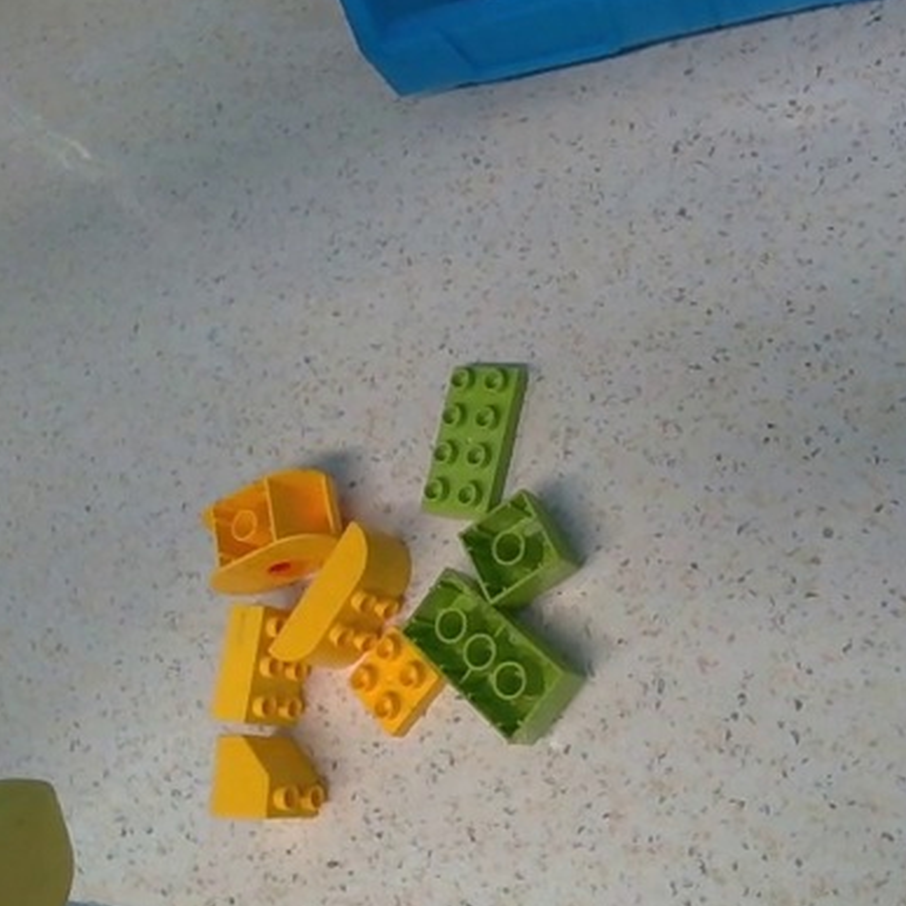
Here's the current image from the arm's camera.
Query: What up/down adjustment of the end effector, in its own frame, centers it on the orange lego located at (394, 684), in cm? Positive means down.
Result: 15.7
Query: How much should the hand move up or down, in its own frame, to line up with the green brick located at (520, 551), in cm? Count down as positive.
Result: 10.4
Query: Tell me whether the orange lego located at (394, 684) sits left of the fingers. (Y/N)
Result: Y
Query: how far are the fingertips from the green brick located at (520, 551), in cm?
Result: 25.4
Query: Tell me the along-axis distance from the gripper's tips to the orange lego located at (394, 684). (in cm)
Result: 21.9
